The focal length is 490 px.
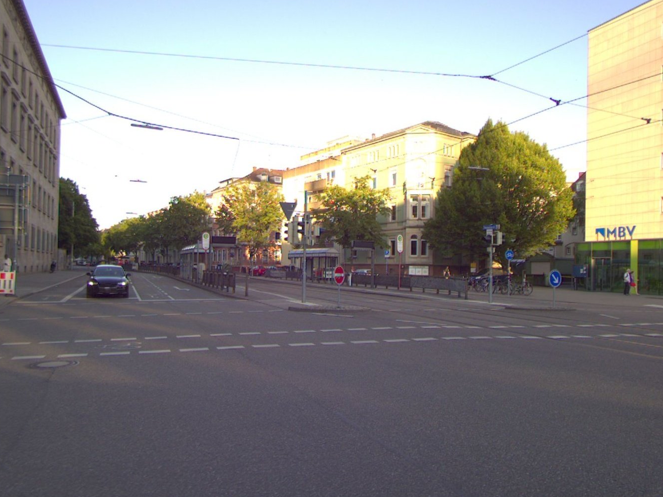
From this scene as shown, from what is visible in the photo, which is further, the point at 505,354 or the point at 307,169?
the point at 307,169

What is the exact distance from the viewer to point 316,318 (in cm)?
1316

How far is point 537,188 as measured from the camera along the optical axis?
45624 millimetres

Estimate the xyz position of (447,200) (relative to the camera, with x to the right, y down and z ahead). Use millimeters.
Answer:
(10585, -4222, 46584)

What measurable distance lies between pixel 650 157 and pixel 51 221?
6222 centimetres

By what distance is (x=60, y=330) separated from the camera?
10.2 m

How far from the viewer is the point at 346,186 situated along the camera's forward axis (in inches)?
2104

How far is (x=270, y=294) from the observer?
21.8m

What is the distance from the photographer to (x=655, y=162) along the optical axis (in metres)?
41.3

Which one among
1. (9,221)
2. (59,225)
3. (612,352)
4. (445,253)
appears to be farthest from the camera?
(59,225)

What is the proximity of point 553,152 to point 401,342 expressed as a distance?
44746mm

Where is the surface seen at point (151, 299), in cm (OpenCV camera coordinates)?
(-699, 191, 1843)

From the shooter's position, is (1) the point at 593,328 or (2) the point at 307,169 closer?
(1) the point at 593,328

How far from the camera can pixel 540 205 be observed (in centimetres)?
4607

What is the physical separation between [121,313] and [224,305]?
386 cm

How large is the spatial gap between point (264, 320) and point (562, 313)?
10.6 metres

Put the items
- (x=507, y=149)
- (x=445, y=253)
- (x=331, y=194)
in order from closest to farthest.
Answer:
1. (x=507, y=149)
2. (x=331, y=194)
3. (x=445, y=253)

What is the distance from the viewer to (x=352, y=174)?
178 feet

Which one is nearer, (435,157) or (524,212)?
(524,212)

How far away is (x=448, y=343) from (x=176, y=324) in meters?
6.29

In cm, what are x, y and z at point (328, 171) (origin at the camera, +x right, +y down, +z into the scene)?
(-60, -1003, 6693)

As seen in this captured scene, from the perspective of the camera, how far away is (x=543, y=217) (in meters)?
47.4

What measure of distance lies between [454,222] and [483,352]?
129 ft
